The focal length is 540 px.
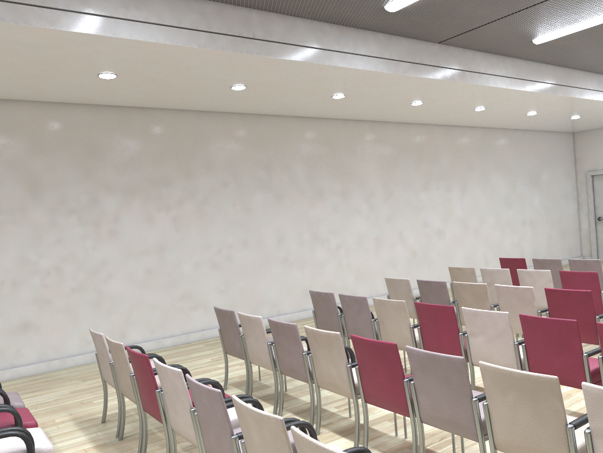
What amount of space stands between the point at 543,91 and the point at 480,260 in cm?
444

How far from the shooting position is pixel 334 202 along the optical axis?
32.4 ft

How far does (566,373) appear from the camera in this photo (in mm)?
3867

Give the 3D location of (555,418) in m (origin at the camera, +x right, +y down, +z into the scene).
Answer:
(1.23, 0.93, 2.63)

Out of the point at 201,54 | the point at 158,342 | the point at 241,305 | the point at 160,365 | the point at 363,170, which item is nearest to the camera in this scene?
the point at 160,365

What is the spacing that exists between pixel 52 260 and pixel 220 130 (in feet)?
10.3

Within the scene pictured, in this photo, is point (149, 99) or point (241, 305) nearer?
point (149, 99)

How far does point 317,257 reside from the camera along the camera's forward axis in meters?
9.60

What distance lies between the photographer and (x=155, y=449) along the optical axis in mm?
4282

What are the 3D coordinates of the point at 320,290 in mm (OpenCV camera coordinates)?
(342, 1139, 9622)

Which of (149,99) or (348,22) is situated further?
(149,99)

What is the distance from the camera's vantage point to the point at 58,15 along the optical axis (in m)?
4.67

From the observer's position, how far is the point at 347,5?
5.89 m

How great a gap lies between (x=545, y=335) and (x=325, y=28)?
422 centimetres

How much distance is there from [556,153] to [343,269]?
776cm

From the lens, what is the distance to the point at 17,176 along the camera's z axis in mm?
6925

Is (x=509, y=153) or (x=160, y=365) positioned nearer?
(x=160, y=365)

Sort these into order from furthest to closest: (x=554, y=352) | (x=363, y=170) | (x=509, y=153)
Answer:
(x=509, y=153) → (x=363, y=170) → (x=554, y=352)

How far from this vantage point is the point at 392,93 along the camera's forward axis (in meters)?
8.11

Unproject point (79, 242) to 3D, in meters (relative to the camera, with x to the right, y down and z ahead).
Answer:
(-3.00, 0.21, 7.32)

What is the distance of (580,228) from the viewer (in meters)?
14.7

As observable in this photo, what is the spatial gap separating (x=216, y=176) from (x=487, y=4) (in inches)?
179

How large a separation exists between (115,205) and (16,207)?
1241 millimetres
